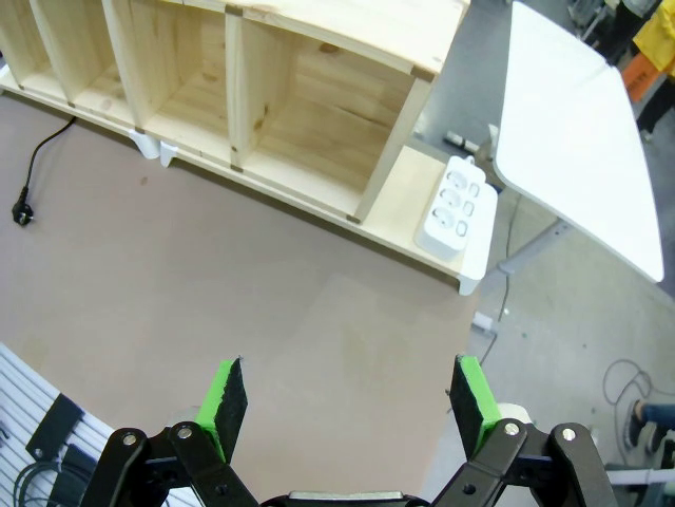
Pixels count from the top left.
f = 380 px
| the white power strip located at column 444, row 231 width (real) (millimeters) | 73 |
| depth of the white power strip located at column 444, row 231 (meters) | 0.536 |
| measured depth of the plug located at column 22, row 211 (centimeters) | 48.6 |
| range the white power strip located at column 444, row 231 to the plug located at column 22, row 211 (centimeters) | 69.4 |
